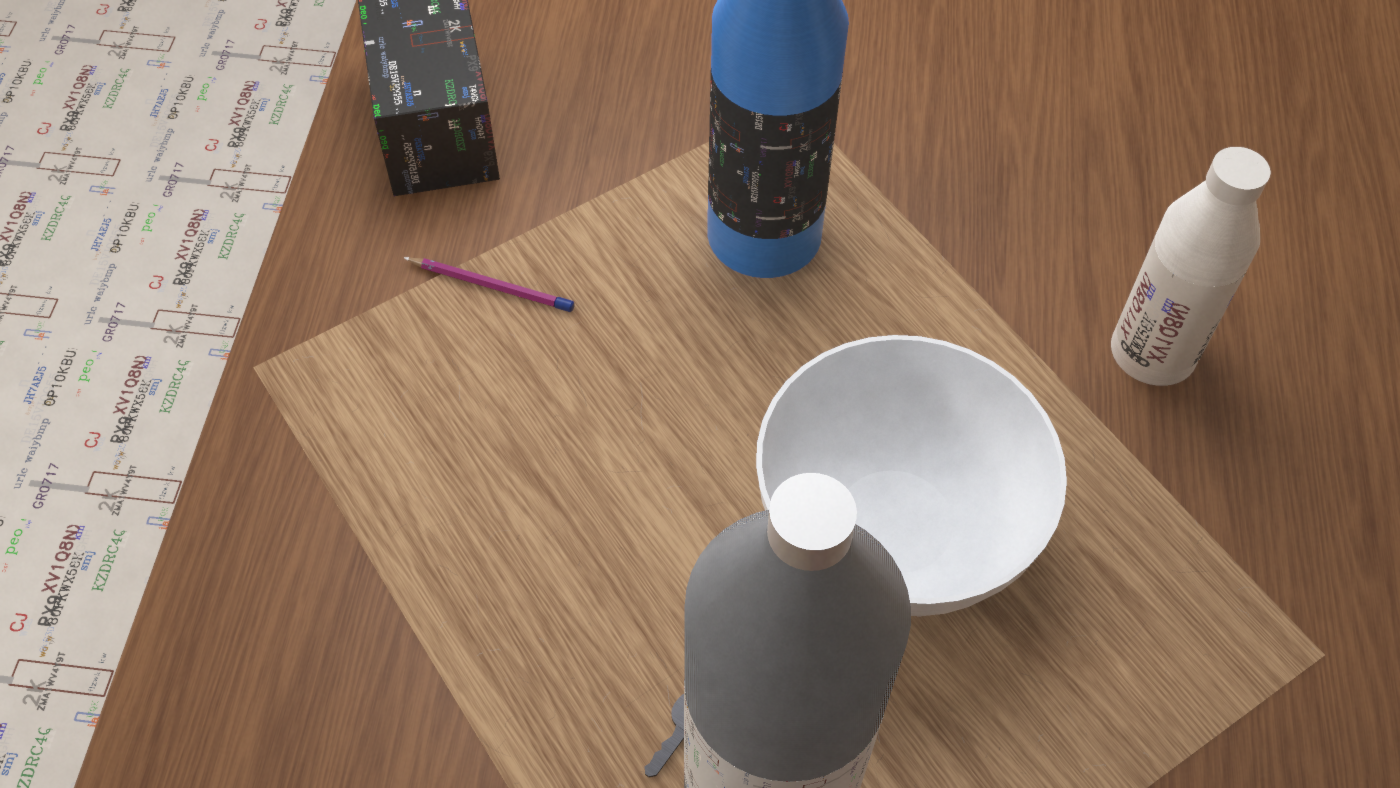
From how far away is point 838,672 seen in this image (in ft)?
1.751

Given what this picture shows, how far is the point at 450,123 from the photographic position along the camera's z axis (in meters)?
0.932

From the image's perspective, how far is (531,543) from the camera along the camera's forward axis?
0.838 meters

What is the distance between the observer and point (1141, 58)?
3.465ft

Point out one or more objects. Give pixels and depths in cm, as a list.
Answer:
- bottle [1192, 271]: 81.0 cm

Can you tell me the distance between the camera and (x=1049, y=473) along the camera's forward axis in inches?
31.54

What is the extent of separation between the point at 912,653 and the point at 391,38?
0.515m

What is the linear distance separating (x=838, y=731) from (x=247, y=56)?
5.175 feet

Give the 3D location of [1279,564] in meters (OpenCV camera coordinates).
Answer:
(0.333, 0.098, 0.836)

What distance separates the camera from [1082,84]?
3.416 feet

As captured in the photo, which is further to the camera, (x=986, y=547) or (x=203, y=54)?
(x=203, y=54)

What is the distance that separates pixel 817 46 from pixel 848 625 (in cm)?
37.5

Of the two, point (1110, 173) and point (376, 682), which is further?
point (1110, 173)

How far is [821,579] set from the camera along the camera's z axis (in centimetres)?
51.0

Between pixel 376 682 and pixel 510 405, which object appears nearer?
pixel 376 682

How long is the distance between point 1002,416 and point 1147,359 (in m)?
0.116

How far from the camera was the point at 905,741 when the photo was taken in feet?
2.546

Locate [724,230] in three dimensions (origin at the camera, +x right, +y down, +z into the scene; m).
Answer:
(0.016, -0.104, 0.921)
